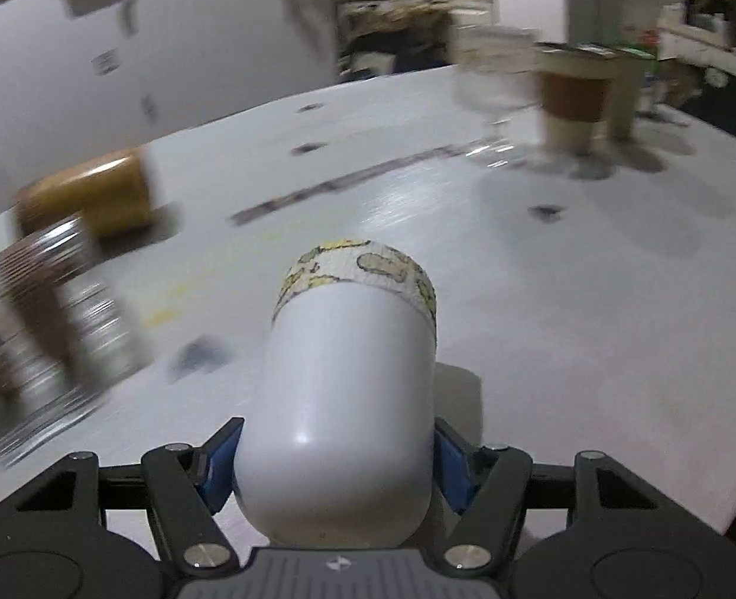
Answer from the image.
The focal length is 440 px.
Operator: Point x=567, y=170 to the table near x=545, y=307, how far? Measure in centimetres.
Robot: 20.1
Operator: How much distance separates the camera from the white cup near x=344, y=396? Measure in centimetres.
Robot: 10.4
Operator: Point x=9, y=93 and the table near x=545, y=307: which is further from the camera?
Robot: point x=9, y=93
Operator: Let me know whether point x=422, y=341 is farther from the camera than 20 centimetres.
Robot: no
